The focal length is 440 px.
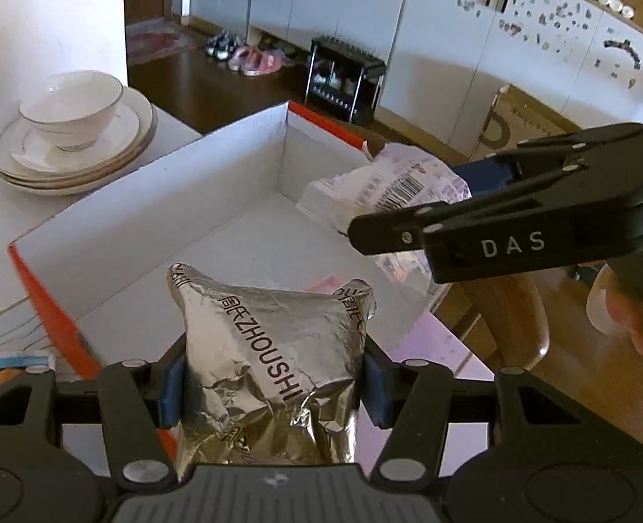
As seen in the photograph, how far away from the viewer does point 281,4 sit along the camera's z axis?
83.97 inches

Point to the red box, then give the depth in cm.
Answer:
(51, 304), 21.2 cm

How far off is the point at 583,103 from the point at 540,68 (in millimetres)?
220

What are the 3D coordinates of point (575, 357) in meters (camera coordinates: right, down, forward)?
(0.933, 0.355, 1.383)

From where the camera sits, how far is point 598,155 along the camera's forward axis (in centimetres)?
16.2

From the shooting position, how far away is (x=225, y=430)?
0.350 ft

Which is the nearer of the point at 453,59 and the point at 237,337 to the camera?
the point at 237,337

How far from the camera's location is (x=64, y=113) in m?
0.386

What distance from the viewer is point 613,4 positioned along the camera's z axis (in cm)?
118.7

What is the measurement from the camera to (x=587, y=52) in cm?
130.4

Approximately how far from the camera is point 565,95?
145.0 centimetres

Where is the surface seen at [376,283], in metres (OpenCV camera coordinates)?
(0.052, 0.021, 0.412)

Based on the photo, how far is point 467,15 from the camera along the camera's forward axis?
153.9cm

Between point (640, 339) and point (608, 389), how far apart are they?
1.525m

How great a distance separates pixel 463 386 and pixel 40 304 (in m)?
0.254

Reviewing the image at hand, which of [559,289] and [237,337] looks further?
[559,289]

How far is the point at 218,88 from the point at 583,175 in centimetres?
227.2

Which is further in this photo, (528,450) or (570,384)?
(570,384)
